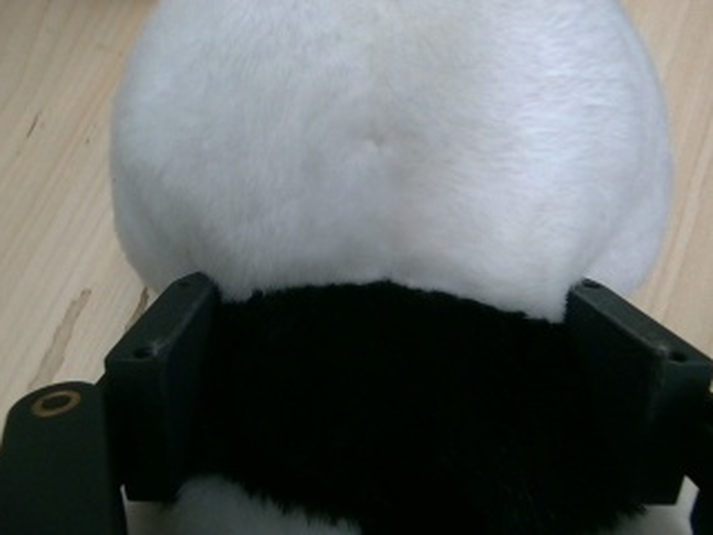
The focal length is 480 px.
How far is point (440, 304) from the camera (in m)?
0.084
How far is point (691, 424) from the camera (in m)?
0.070
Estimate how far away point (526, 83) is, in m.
0.081
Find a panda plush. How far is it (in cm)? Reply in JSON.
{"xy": [393, 159], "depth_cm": 8.1}
